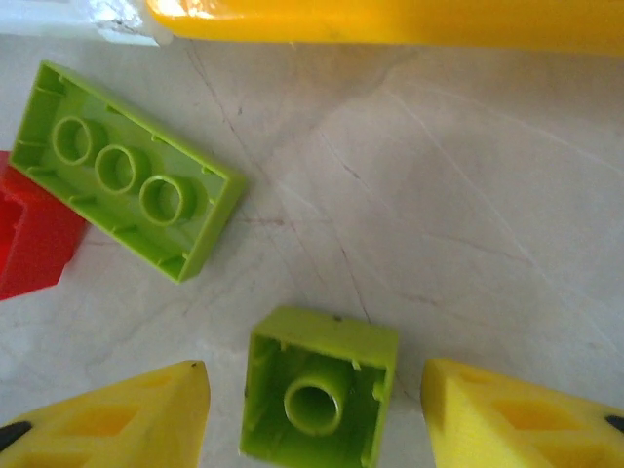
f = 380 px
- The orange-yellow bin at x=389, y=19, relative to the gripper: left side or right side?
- From what I can see, right.
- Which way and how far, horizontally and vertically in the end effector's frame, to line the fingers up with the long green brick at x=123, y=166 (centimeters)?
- The alignment correction needed for the long green brick at x=123, y=166 in the end effector's frame is 5.2 cm to the left and 4.3 cm up.
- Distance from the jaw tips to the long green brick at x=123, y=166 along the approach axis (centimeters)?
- The long green brick at x=123, y=166: 3.4 cm.
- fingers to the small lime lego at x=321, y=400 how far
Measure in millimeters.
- About 5 mm from the small lime lego at x=321, y=400.
